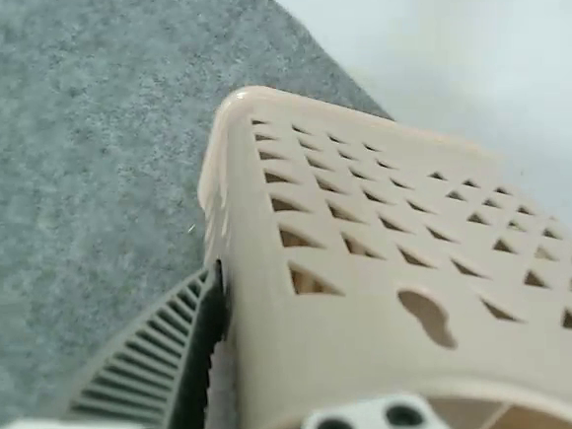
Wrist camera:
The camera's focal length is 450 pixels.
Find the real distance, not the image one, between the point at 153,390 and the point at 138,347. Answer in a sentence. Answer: The distance is about 1.2 centimeters.
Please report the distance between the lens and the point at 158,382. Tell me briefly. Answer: Roughly 7.8 centimeters.
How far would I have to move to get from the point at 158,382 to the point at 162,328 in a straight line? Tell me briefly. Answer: Roughly 1.6 centimeters.
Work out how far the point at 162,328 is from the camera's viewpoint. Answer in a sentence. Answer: Its depth is about 9.2 centimeters.
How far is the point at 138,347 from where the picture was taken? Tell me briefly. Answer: 8.6 centimeters from the camera.
